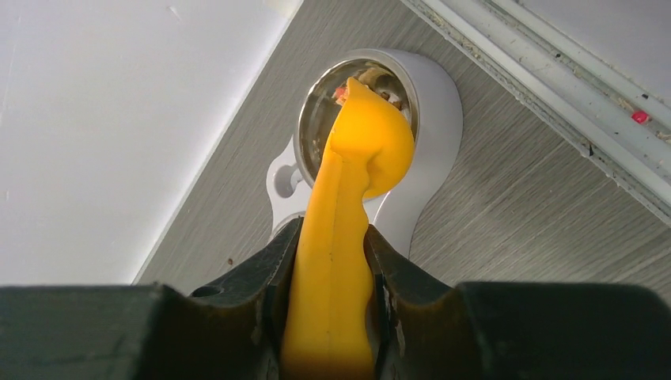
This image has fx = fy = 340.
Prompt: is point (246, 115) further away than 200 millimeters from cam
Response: Yep.

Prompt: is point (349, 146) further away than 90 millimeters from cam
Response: Yep.

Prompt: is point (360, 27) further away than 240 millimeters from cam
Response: Yep.

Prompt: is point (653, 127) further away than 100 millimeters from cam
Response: Yep.

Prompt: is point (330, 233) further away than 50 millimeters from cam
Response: Yep.

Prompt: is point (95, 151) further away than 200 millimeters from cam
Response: Yep.

